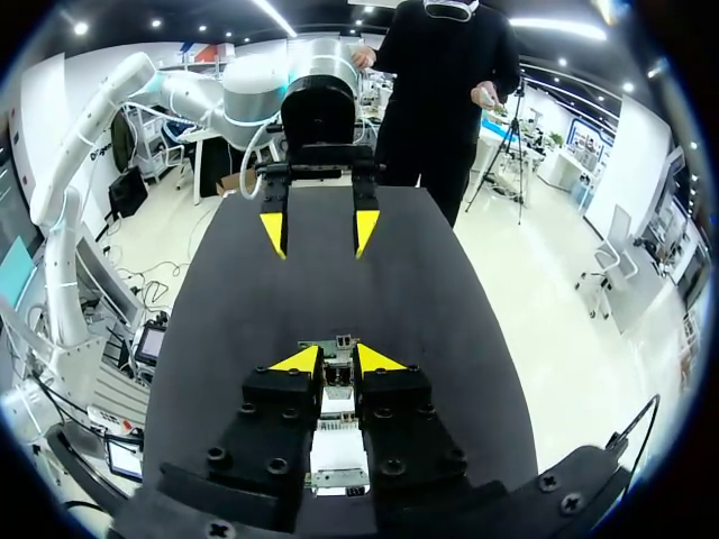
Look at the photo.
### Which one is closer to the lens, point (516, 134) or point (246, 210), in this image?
point (246, 210)

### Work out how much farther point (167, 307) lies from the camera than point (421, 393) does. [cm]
117.9

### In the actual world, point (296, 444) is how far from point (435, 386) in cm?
34.2

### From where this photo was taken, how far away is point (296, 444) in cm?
5.8

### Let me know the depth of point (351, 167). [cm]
22.0

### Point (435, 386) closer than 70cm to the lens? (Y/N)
Y

